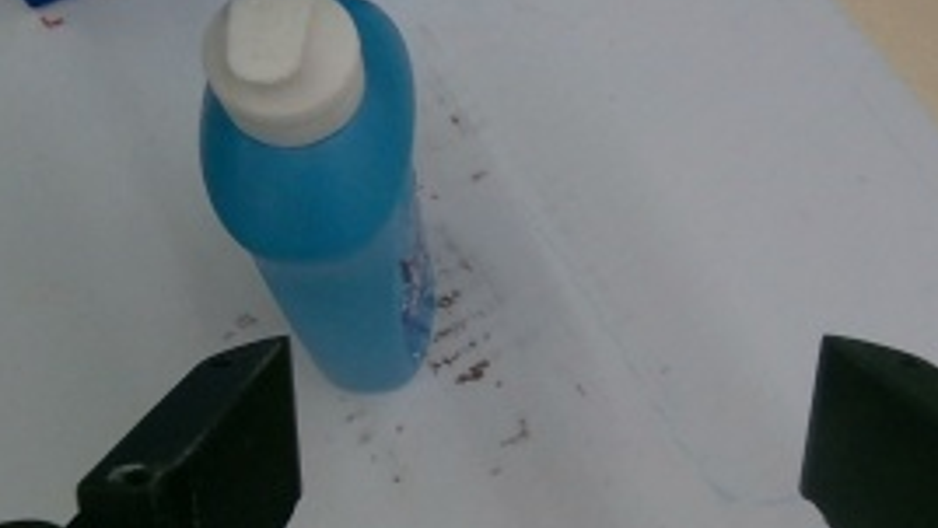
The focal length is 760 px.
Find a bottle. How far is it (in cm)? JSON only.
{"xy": [309, 96], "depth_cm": 15.5}
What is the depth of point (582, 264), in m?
0.35
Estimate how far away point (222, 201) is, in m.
0.18
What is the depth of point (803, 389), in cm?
33.8
